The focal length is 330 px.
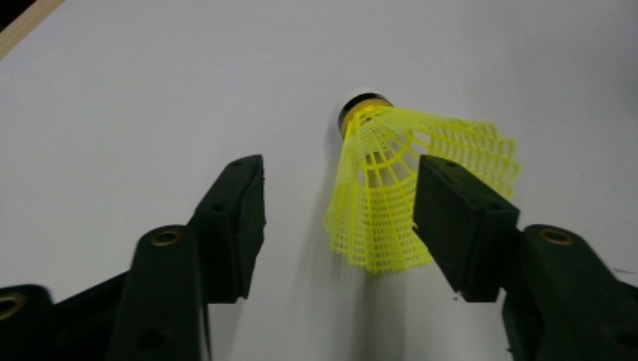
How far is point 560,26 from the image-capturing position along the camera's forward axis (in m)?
0.189

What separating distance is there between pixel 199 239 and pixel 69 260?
11.7cm

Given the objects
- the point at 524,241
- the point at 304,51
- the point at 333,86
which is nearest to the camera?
the point at 524,241

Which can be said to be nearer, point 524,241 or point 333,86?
point 524,241

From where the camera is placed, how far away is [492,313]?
0.113 metres

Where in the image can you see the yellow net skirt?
(407, 196)

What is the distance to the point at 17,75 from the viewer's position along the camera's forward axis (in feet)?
0.786

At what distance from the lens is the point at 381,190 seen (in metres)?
0.143

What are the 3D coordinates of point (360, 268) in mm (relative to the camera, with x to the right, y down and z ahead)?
(17, 35, 128)

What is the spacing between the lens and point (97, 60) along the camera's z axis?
23.7 centimetres

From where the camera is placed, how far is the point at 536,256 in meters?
0.064

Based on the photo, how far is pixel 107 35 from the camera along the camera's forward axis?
0.256 meters

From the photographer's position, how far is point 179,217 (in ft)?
0.500

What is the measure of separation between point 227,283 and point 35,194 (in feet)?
0.537

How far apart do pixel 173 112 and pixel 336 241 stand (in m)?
0.130

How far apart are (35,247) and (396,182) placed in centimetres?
17.3

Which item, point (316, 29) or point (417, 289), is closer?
point (417, 289)

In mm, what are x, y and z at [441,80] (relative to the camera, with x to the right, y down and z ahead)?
(68, -55, 178)
